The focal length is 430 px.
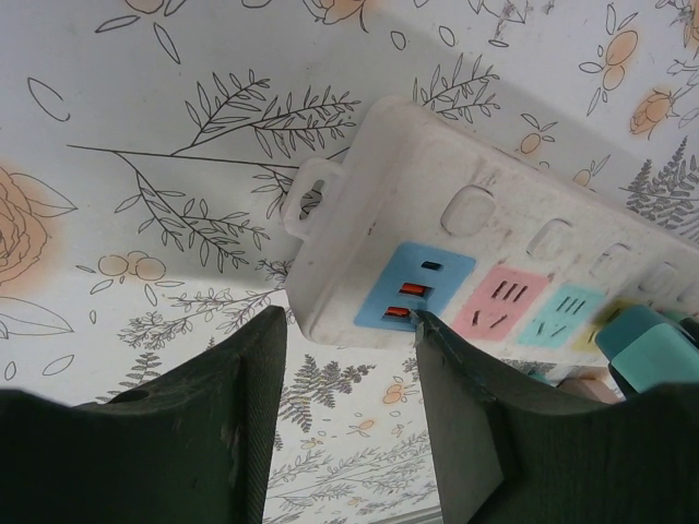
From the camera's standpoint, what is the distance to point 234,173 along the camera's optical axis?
0.126 m

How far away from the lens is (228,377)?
0.282 ft

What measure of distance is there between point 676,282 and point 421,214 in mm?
160

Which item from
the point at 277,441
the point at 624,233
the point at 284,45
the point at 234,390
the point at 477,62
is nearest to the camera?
the point at 234,390

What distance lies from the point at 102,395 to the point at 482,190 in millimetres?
154

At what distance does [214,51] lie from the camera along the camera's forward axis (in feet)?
0.347

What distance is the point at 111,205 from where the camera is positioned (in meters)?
0.120

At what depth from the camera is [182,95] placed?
0.358 ft

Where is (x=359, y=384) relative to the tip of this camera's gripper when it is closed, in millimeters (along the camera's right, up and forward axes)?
(6, -43, 66)

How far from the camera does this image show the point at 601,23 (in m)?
0.139

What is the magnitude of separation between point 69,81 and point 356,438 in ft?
0.716

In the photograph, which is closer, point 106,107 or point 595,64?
point 106,107

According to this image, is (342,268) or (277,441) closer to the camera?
(342,268)

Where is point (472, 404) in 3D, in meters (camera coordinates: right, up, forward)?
(0.022, -0.024, 0.073)

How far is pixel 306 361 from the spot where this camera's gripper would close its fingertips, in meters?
0.051

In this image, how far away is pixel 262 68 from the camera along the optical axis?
0.367 ft

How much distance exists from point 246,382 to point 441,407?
0.148 ft

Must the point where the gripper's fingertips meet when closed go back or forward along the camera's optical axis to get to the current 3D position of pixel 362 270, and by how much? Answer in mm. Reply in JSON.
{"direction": "back", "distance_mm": 24}

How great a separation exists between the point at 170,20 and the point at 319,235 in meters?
0.069

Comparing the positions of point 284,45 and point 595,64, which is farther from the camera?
point 595,64

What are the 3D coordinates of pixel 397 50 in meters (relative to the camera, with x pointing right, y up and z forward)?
(0.015, 0.061, 0.121)

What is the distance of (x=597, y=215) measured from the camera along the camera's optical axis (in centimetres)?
15.0

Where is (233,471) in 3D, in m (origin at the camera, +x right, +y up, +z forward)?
(-0.022, -0.041, 0.085)

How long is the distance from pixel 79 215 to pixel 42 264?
0.020 metres

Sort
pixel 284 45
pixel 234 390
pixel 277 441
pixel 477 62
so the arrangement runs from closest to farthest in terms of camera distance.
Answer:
1. pixel 234 390
2. pixel 284 45
3. pixel 477 62
4. pixel 277 441

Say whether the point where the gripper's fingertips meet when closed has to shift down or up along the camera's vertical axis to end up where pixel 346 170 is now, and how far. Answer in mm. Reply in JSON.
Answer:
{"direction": "up", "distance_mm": 47}

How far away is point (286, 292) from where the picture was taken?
0.151 metres
